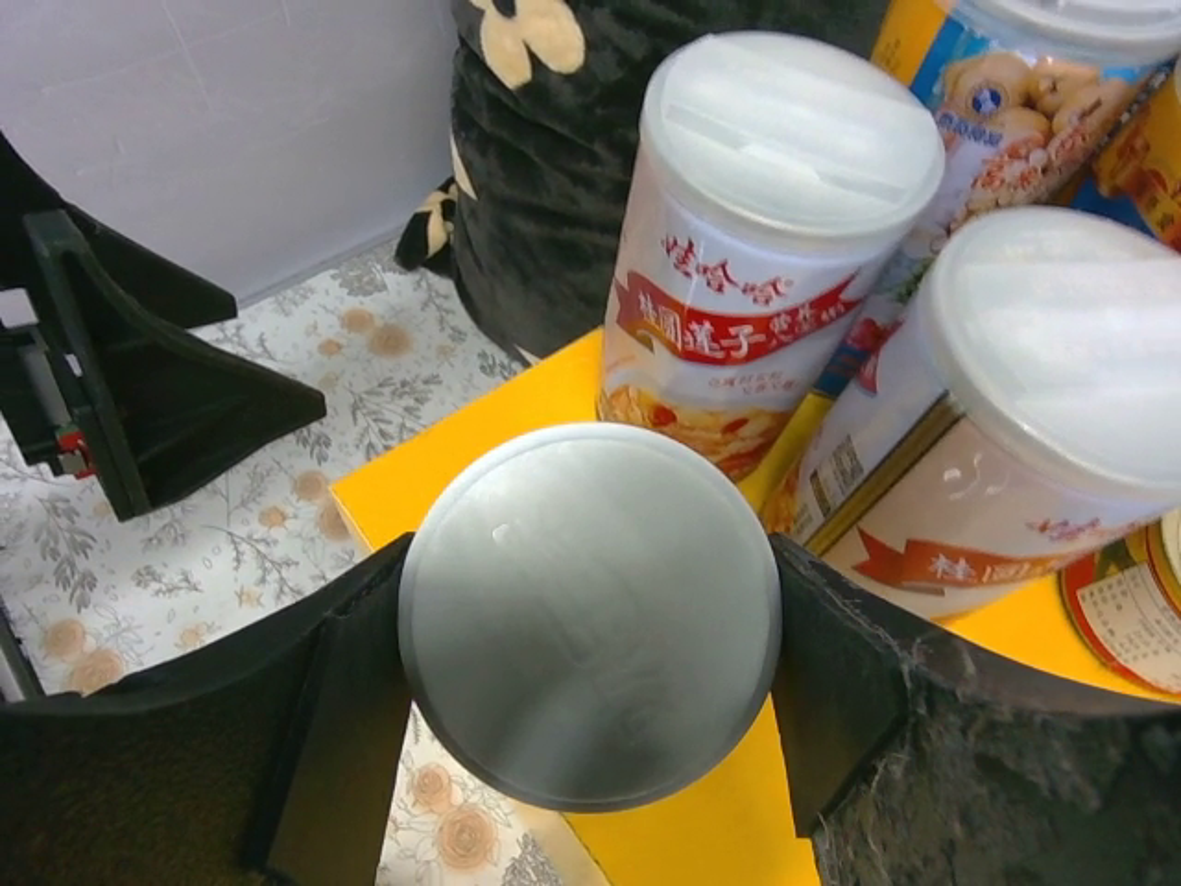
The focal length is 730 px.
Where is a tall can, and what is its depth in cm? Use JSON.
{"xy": [788, 161], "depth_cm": 14.7}
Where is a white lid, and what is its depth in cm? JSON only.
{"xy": [1047, 309], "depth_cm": 13.1}
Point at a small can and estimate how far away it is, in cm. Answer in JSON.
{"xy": [993, 447], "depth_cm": 12.7}
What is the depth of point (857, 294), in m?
0.164
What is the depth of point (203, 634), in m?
0.536
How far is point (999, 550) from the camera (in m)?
0.146
